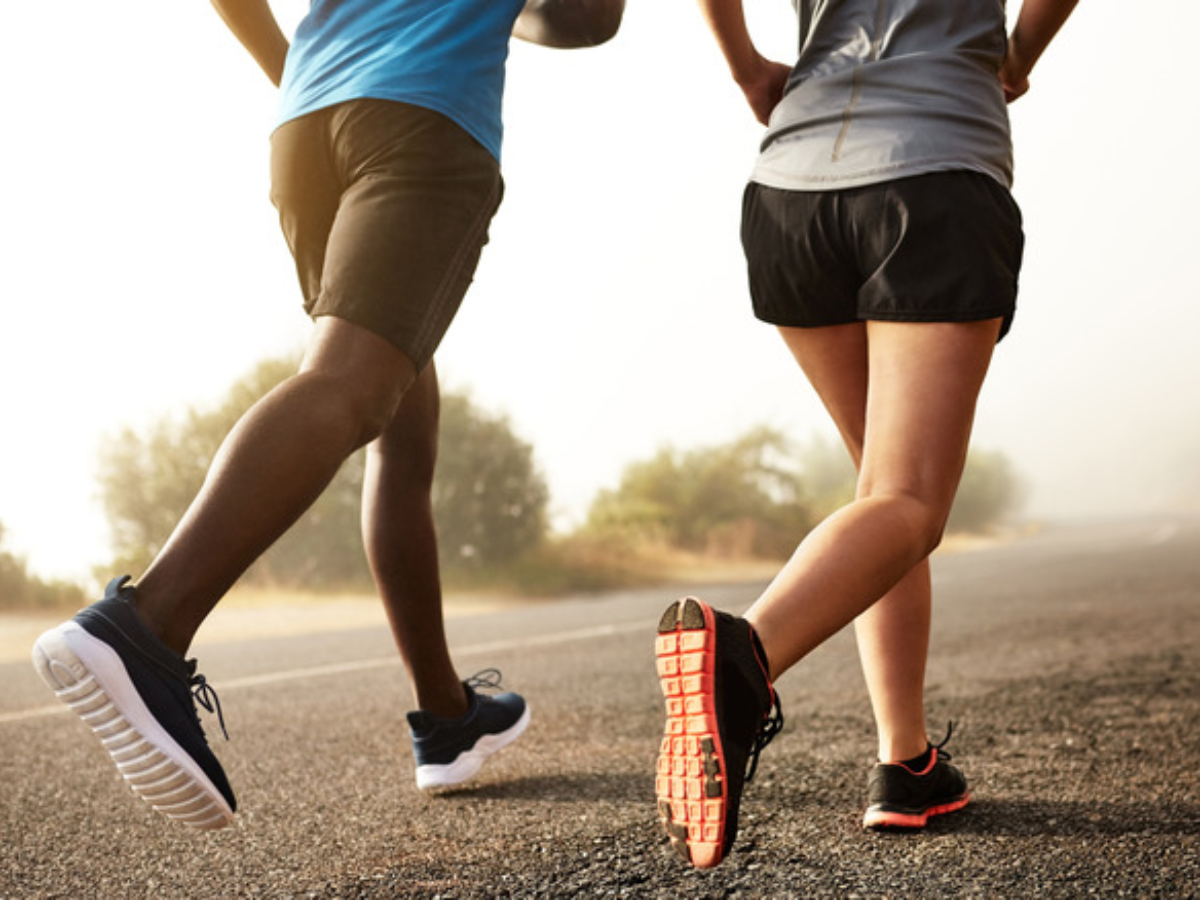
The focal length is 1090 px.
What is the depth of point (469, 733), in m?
2.213
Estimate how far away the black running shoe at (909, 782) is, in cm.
190.0
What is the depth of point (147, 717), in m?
1.404
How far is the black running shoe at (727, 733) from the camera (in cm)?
139.9
